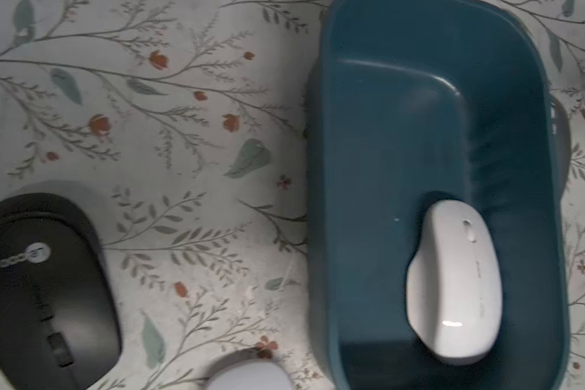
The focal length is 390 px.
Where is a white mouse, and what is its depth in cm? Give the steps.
Location: (453, 287)
Edge pixels: (406, 282), (500, 282)
Span in the image = 500 − 406 = 94 px
Actual span ≈ 6.5 cm
Distance from the camera = focal length × actual span / span in the image = 390 × 6.5 / 94 = 27.0 cm
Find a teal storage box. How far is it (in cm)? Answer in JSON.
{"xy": [426, 87], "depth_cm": 30.7}
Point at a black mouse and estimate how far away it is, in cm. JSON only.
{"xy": [39, 290], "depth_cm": 18.7}
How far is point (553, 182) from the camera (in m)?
0.25
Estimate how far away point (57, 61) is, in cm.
22.7
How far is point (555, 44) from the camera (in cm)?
36.4
